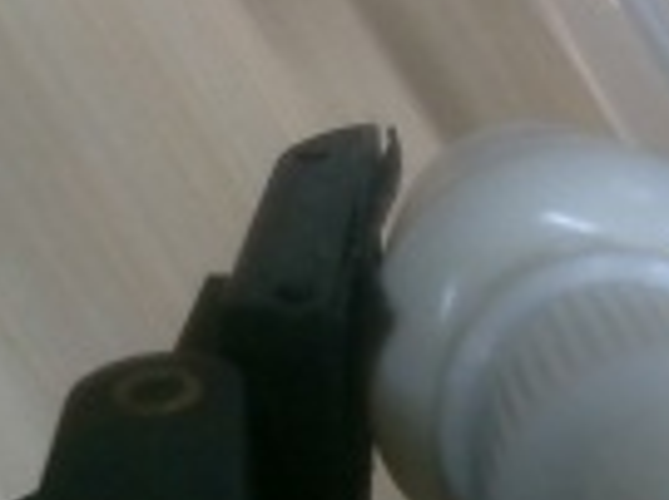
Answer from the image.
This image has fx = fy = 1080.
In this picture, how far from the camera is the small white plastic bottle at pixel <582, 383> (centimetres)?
6.5 centimetres
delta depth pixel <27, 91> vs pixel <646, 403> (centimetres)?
19.0 centimetres
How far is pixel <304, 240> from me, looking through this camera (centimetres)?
8.7 centimetres
